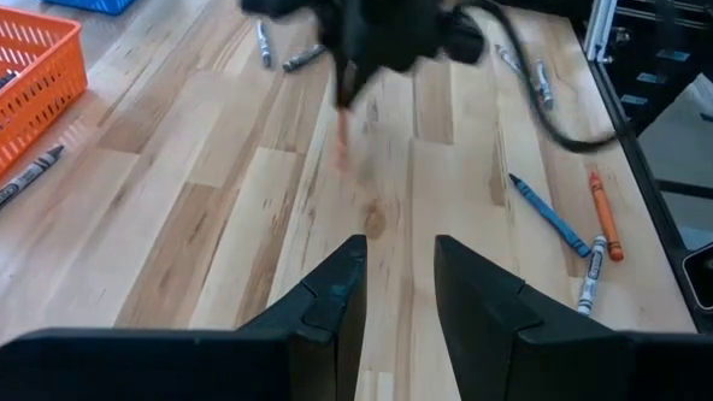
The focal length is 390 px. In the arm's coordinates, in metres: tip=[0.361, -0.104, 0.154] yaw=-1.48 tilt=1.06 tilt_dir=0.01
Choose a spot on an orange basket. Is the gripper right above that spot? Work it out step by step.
Orange basket: pixel (30, 41)
Spot straight below the gripper: (349, 394)
Error right in the picture: about -0.288 m
Error up in the picture: about 0.255 m
Picture right, in the arm's axes = (cos(yaw), sin(yaw)) = (cos(-1.48), sin(-1.48)) = (0.091, -0.996)
Picture up, in the arm's axes = (-sin(yaw), cos(yaw)) = (0.996, 0.091)
Move = error right * picture right + error up * picture up = -0.288 * (0.091, -0.996) + 0.255 * (0.996, 0.091) = (0.228, 0.310) m
Goal = tip + move = (0.361, -0.104) + (0.228, 0.310) = (0.589, 0.206) m
Length of the move = sqrt(0.228^2 + 0.310^2) = 0.385 m
Lined up (within 0.02 m)? 0.385 >= 0.02, so no
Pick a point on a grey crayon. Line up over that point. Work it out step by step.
Grey crayon: pixel (46, 160)
Spot straight below the gripper: (349, 394)
Error right in the picture: about -0.239 m
Error up in the picture: about 0.151 m
Picture right, in the arm's axes = (cos(yaw), sin(yaw)) = (cos(-1.48), sin(-1.48)) = (0.091, -0.996)
Picture up, in the arm's axes = (-sin(yaw), cos(yaw)) = (0.996, 0.091)
Move = error right * picture right + error up * picture up = -0.239 * (0.091, -0.996) + 0.151 * (0.996, 0.091) = (0.129, 0.252) m
Goal = tip + move = (0.361, -0.104) + (0.129, 0.252) = (0.490, 0.148) m
Length of the move = sqrt(0.129^2 + 0.252^2) = 0.283 m
Lined up before the move (within 0.02 m)? 0.283 >= 0.02, so no
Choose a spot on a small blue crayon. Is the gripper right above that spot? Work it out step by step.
Small blue crayon: pixel (560, 225)
Spot straight below the gripper: (349, 394)
Error right in the picture: about 0.171 m
Error up in the picture: about 0.129 m
Picture right, in the arm's axes = (cos(yaw), sin(yaw)) = (cos(-1.48), sin(-1.48)) = (0.091, -0.996)
Picture up, in the arm's axes = (-sin(yaw), cos(yaw)) = (0.996, 0.091)
Move = error right * picture right + error up * picture up = 0.171 * (0.091, -0.996) + 0.129 * (0.996, 0.091) = (0.144, -0.159) m
Goal = tip + move = (0.361, -0.104) + (0.144, -0.159) = (0.505, -0.263) m
Length of the move = sqrt(0.144^2 + (-0.159)^2) = 0.215 m
Lined up (within 0.02 m)? 0.215 >= 0.02, so no
